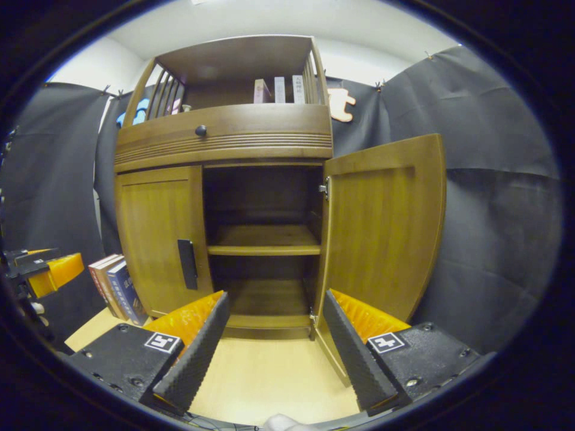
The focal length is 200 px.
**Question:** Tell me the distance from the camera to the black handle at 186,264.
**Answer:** 0.381 metres

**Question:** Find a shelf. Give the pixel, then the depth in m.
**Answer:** 263,242, 0.485 metres

